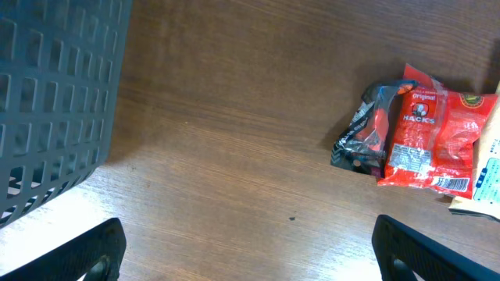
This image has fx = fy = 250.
<question>Give me the side offset to the grey basket at pixel 63,35, measured from the fingertips. Roughly is fine.</question>
<answer>Just about 17 cm to the left.</answer>
<question>how far do I still have to push forward to be even with the grey basket at pixel 63,35
Roughly is fine.</question>
<answer>That'd be 17 cm.</answer>
<question>How big a vertical shift, in the end effector's frame, aims the gripper at the grey basket at pixel 63,35? Roughly is fine.</question>
<answer>Jog 6 cm up.</answer>
